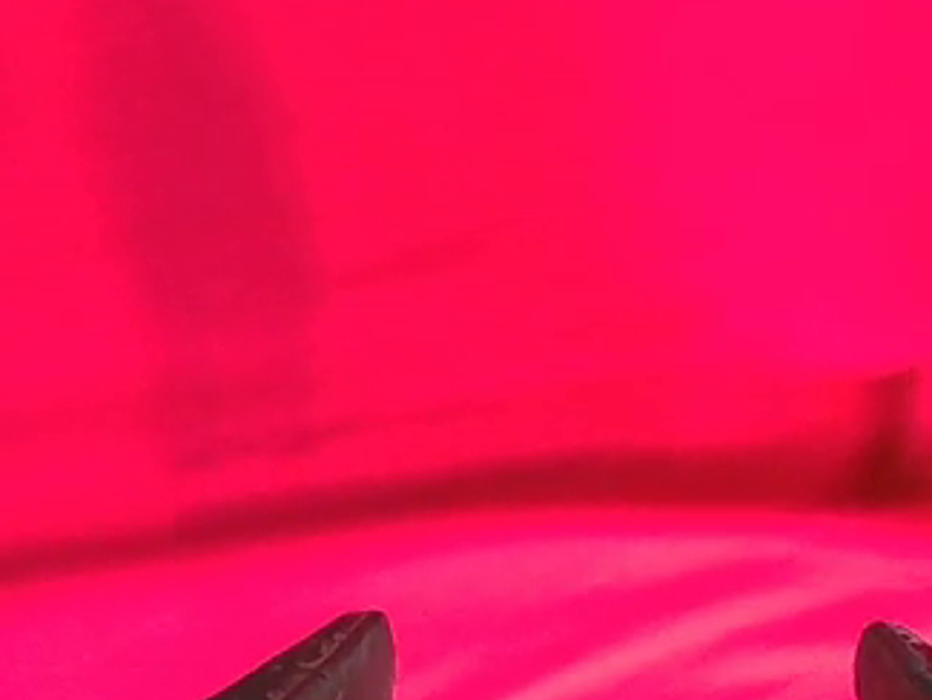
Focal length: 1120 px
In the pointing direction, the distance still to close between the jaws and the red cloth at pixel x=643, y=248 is 6.0 cm.
